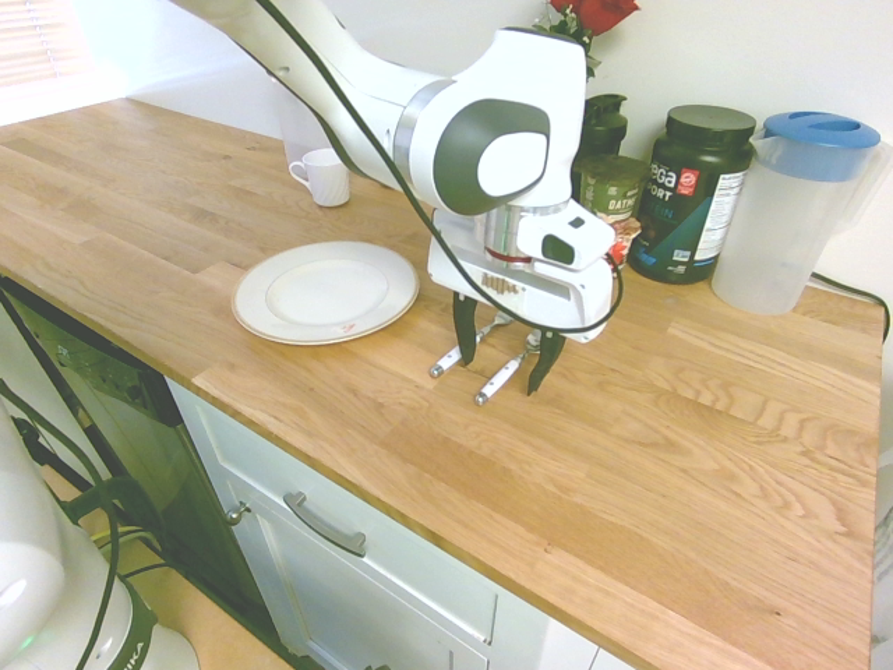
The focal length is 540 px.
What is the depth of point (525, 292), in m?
0.531
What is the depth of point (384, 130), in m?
0.410
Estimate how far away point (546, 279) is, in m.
0.512
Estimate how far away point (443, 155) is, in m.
0.373
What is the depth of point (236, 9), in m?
0.266
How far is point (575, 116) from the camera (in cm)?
43.7
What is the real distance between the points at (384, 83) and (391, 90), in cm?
1.5
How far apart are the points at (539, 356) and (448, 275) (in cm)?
12.9
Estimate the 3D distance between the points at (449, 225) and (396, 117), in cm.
16.6
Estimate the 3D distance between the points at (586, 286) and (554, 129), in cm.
13.5
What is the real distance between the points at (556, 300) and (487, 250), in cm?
8.1
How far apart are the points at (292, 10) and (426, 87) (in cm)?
10.1
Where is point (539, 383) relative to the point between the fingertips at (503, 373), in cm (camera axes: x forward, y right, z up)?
-4.1, 3.5, -0.8
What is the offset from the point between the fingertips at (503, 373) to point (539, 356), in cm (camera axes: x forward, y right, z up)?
-6.0, 3.1, 2.2
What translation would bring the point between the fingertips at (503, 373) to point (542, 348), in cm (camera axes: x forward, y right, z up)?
-6.7, 3.3, 3.0
